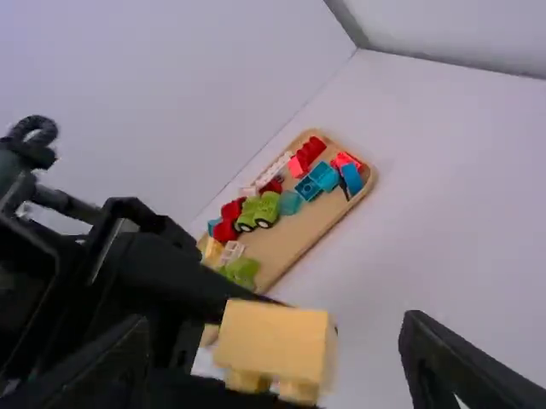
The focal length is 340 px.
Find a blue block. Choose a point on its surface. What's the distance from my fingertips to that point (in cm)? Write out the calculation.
Where the fingertips would meet: at (276, 330), depth ≈ 9.5 cm
Blue block: at (322, 174), depth ≈ 50.6 cm
Forward = object depth − fingertip depth = 50.6 − 9.5 = 41.1 cm
Right of the fingertips ≈ 7.3 cm
Down from the fingertips ≈ -8.7 cm
Distance = √(forward² + right² + down²) = √(41.1² + 7.3² + (-8.7)²) = 42.6 cm
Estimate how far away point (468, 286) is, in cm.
29.2
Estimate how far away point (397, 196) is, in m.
0.412
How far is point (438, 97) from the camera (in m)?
0.464
